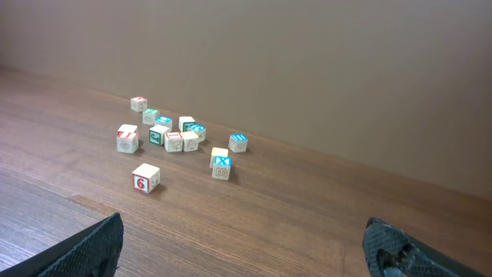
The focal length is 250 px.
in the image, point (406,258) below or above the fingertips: Below.
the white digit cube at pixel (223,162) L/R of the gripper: Left.
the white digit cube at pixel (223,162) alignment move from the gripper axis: 3.8cm left; 15.3cm down.
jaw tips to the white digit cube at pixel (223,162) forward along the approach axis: 31.2cm.
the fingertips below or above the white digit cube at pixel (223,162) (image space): Below.
